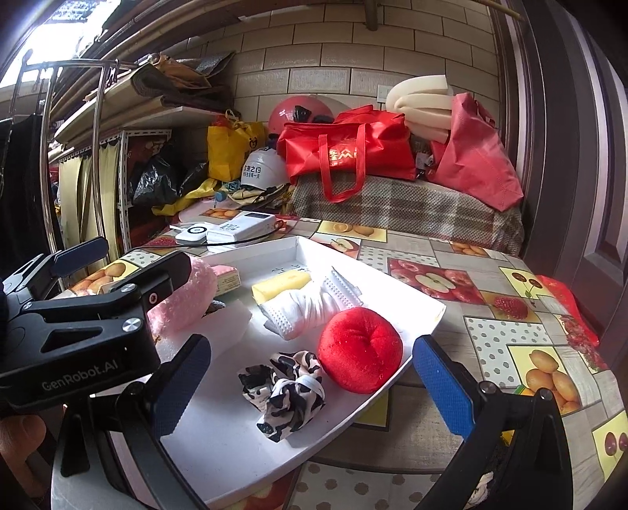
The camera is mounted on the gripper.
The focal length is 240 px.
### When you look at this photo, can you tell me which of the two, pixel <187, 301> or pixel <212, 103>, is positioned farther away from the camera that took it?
Pixel <212, 103>

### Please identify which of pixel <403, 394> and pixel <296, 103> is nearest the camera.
Pixel <403, 394>

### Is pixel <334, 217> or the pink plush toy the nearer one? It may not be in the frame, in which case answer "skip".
The pink plush toy

